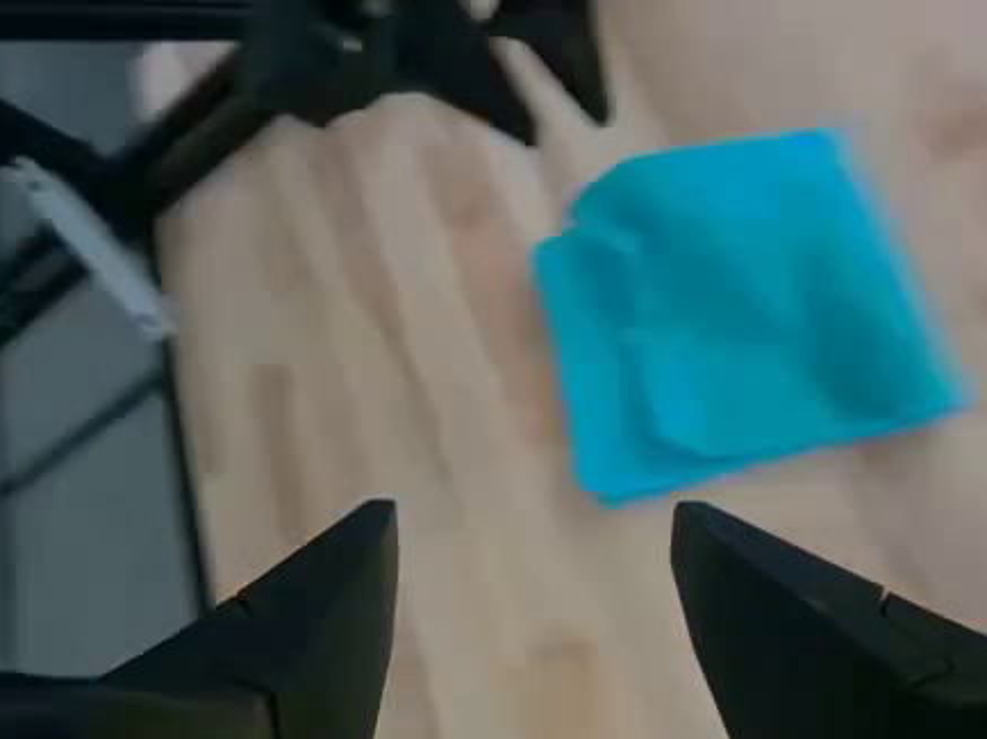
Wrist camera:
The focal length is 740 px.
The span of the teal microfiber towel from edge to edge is 16 centimetres.
